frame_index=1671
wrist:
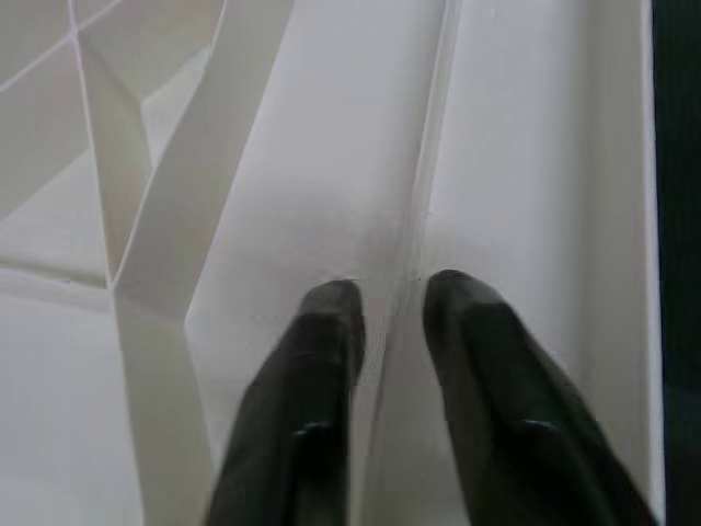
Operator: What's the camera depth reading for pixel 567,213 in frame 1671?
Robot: Roughly 12.0 centimeters
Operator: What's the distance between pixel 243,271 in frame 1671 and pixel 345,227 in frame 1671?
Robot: Roughly 3.4 centimeters
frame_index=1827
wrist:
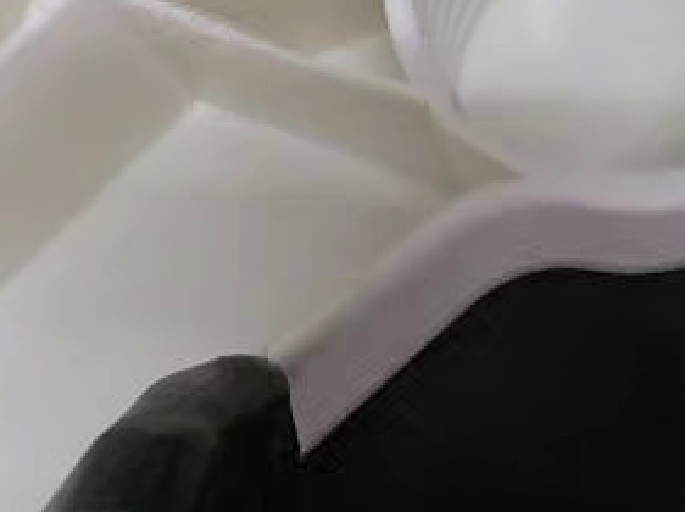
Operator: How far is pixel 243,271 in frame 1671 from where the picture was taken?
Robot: Roughly 13.5 centimeters
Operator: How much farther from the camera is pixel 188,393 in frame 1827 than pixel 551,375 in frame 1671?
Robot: 2.4 centimeters
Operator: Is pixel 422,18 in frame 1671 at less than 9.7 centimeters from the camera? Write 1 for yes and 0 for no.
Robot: 0
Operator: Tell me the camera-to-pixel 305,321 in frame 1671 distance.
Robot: Roughly 7.5 centimeters
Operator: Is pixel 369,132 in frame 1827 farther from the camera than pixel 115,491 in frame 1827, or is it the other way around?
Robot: Pixel 369,132 in frame 1827
